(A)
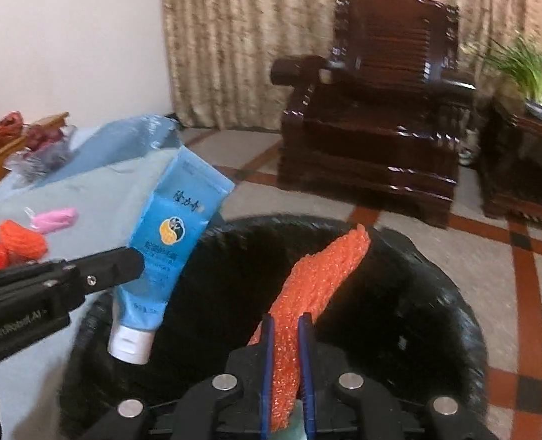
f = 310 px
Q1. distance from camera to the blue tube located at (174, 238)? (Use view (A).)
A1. ~18.1 centimetres

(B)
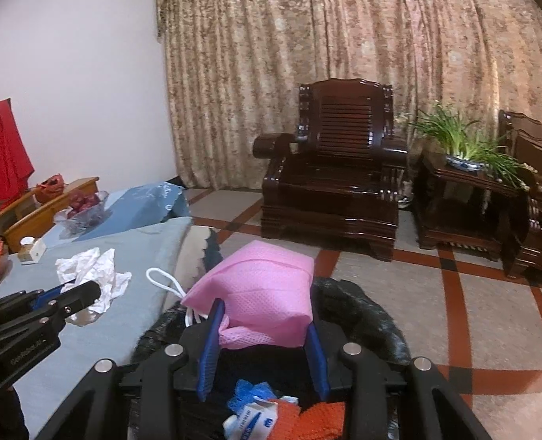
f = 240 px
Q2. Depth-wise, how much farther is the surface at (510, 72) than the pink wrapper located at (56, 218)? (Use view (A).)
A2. ~55.9 centimetres

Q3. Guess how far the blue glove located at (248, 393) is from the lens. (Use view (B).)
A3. ~37.7 centimetres

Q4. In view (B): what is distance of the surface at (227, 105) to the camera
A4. ~213.3 centimetres

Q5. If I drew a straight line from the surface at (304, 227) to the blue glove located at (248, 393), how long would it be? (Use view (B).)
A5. ~105.4 centimetres

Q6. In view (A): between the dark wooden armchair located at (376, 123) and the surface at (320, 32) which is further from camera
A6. the surface at (320, 32)

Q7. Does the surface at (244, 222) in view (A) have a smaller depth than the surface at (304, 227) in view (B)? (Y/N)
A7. Y

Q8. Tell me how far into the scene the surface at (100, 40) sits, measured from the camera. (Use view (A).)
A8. ~172.1 centimetres

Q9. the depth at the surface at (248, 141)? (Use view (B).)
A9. ~222.6 centimetres

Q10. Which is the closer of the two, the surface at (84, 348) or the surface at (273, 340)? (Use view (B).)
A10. the surface at (273, 340)

